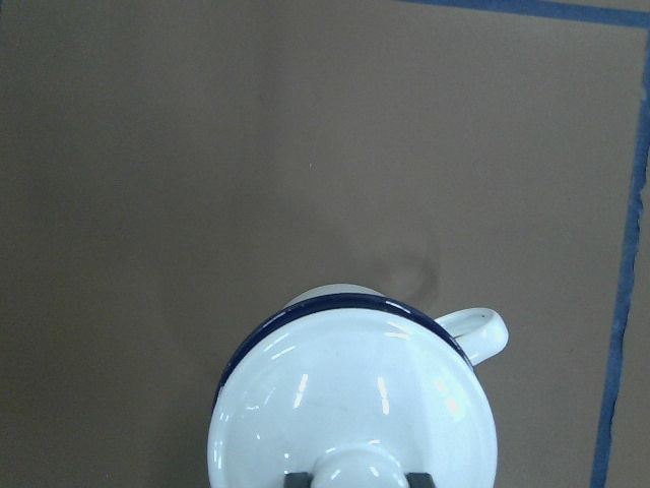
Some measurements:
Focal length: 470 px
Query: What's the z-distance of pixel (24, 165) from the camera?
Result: 28.5 centimetres.
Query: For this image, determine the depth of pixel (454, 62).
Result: 28.1 centimetres.
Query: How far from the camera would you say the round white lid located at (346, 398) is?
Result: 15.0 centimetres.
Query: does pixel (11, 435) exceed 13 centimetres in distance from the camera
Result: Yep.
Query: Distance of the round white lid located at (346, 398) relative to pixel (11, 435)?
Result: 25.5 centimetres.
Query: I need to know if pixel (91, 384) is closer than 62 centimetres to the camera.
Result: Yep.
